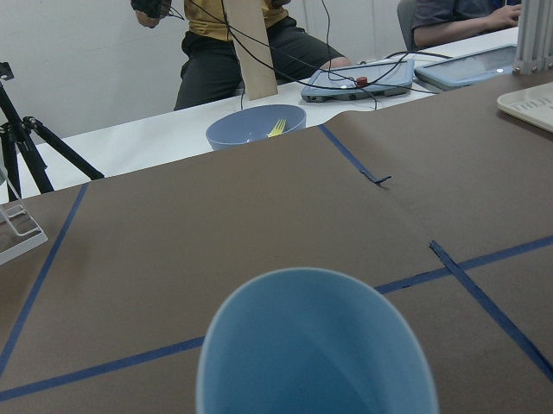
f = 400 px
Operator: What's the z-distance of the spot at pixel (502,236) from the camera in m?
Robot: 0.372 meters
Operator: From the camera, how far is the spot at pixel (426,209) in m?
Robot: 0.430 meters
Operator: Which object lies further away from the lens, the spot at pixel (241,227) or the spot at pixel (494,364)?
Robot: the spot at pixel (241,227)
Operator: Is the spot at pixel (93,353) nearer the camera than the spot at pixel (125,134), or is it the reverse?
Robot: the spot at pixel (93,353)
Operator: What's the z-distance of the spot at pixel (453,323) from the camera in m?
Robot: 0.302 meters
